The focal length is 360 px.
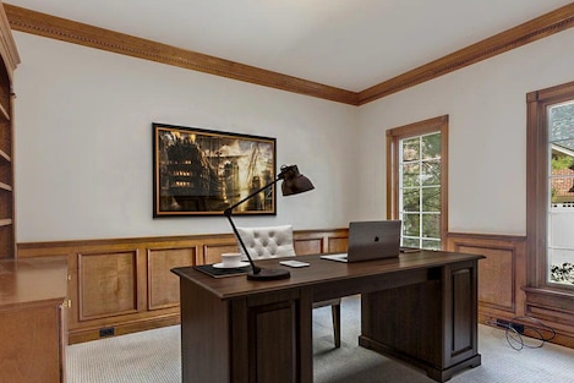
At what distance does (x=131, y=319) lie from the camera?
3.36m

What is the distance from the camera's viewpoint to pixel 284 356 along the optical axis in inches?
63.0

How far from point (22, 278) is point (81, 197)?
1.47 m

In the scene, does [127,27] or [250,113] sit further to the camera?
[250,113]

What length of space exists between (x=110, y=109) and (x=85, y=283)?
1545mm

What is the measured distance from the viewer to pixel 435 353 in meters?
2.23

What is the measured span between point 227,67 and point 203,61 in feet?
0.81

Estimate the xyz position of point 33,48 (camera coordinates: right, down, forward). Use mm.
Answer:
(-2011, -1131, 3172)

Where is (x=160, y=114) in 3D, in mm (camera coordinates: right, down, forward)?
(-1192, -726, 3644)

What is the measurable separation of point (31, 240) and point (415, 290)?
302 centimetres

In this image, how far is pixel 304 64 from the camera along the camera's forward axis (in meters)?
3.99

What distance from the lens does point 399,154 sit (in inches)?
174

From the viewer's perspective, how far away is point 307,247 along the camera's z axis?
4440 mm

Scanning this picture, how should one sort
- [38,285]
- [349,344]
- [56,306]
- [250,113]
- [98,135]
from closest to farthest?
[56,306] → [38,285] → [349,344] → [98,135] → [250,113]

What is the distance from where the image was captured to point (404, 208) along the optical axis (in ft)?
14.2

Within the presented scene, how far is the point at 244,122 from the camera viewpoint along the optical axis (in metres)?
4.08

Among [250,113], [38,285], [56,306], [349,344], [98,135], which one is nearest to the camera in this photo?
[56,306]

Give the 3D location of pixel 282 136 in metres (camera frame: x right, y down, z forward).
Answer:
(-0.04, -0.64, 4.32)

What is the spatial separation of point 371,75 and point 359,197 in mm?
1564

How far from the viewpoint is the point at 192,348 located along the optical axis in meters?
1.88

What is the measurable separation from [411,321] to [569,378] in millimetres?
1056

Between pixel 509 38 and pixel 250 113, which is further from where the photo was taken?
pixel 250 113
